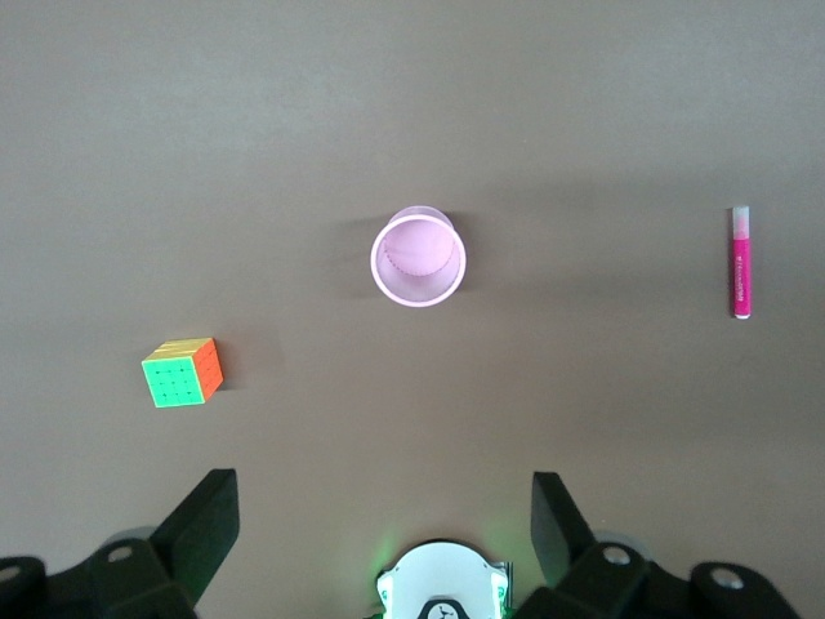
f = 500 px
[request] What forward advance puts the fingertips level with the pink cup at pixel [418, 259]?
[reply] 41.4 cm
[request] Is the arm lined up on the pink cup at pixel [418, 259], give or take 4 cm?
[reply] no
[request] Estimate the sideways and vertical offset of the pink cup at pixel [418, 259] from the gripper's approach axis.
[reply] 1.2 cm to the right, then 8.9 cm up
